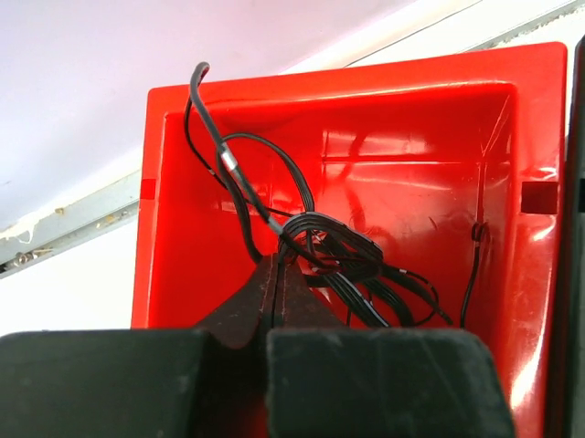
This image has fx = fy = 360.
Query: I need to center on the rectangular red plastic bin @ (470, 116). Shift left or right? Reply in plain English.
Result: Hmm, right.
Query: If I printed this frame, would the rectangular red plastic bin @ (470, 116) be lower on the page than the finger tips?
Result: No.
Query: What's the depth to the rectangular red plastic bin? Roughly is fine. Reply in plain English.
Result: About 10 centimetres from the camera.
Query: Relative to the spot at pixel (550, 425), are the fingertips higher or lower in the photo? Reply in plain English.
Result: In the photo, the fingertips appear higher than the spot at pixel (550, 425).
